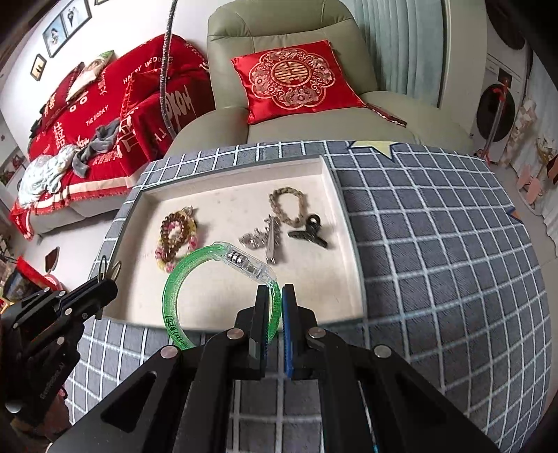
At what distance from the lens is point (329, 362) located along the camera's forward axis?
0.06 metres

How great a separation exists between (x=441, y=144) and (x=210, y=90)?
121.1 cm

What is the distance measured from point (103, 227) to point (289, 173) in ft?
5.01

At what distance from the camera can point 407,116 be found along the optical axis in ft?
1.67

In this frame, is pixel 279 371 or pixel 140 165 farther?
pixel 140 165

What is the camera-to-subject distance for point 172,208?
30.2 centimetres

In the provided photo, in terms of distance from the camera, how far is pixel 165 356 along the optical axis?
0.06 meters

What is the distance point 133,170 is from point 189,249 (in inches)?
28.68

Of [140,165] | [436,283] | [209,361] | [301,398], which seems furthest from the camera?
[140,165]

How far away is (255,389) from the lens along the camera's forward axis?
0.16 m

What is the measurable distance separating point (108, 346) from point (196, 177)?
0.27 meters

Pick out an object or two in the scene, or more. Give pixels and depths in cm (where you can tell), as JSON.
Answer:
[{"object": "grey checked cloth", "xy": [436, 243], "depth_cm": 20.3}, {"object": "cream-lined tray", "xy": [335, 267], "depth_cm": 21.0}, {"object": "gold chain bracelet", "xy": [288, 205]}, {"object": "red-covered sofa", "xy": [105, 104]}, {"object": "red cushion", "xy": [293, 79], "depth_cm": 59.7}, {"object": "green bangle", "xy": [170, 296]}]

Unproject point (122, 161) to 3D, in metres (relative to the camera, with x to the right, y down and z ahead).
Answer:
(-0.612, -0.309, 0.672)

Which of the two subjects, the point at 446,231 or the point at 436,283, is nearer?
the point at 436,283

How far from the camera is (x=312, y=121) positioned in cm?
57.4

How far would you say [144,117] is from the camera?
1.945ft

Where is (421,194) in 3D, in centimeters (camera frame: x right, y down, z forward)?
(21.0, -6.1, 24.6)

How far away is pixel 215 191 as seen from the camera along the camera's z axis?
0.30 m
